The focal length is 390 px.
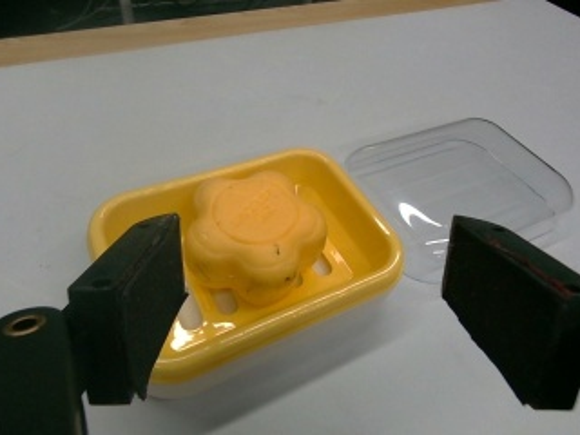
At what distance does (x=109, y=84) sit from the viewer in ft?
0.972

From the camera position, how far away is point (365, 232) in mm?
197

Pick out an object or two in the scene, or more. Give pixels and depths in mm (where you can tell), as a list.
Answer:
- orange flower-shaped soap (256, 234): 165 mm
- yellow soap dish (354, 263): 201 mm
- clear plastic lid (463, 182)

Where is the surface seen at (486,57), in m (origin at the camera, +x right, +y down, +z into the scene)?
(0.197, -0.161, 0.401)

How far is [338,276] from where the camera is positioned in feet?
0.651

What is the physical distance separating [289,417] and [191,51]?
0.303 metres

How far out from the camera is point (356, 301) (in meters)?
0.168

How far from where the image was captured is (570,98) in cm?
36.6

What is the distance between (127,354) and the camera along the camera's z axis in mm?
66

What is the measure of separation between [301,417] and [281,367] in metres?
0.022

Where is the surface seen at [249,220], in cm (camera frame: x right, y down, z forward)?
(-1.8, 0.1, 16.9)

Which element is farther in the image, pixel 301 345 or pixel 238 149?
pixel 238 149

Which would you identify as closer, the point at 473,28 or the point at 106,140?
the point at 106,140

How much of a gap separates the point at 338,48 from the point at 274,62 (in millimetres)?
72

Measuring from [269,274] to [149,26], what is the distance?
34.9cm

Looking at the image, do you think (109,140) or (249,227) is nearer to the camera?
(249,227)

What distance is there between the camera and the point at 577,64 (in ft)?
1.359

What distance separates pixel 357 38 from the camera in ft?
1.292
